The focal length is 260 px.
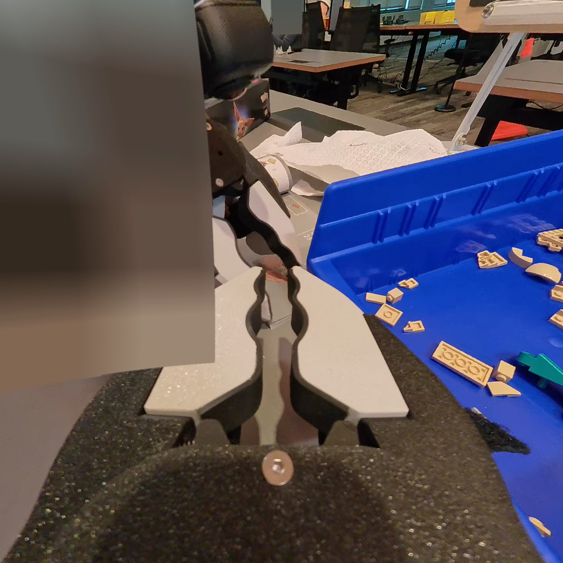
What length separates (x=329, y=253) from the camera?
0.190 meters

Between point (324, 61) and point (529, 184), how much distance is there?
2684 millimetres

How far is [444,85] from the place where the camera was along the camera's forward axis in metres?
4.002

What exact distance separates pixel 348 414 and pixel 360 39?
3.425 m

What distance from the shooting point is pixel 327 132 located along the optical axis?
21.38 inches

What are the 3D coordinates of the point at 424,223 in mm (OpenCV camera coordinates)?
(110, -44, 204)

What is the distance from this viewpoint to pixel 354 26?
8.299 ft

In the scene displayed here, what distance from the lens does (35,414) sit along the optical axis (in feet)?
0.557

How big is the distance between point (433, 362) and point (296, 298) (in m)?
0.136

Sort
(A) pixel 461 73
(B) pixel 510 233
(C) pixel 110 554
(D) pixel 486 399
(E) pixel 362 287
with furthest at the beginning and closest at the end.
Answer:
(A) pixel 461 73
(B) pixel 510 233
(E) pixel 362 287
(D) pixel 486 399
(C) pixel 110 554

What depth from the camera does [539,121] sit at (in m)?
1.239

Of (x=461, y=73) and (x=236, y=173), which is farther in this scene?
(x=461, y=73)

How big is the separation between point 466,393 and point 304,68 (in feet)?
8.537

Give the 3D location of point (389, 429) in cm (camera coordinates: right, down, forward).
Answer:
(2.5, 3.5, 6.0)

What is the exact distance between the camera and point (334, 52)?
2.618 metres

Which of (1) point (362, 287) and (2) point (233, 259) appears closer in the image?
(2) point (233, 259)

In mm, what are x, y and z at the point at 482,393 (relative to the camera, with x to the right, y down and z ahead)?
(127, 71, 165)

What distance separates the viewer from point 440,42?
4.392m

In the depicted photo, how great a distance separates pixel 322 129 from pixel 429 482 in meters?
0.628

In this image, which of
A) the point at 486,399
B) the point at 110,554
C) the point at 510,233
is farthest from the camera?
the point at 510,233

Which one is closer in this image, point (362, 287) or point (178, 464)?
point (178, 464)

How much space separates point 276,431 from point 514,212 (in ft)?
0.867

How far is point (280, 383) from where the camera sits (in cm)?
17.7
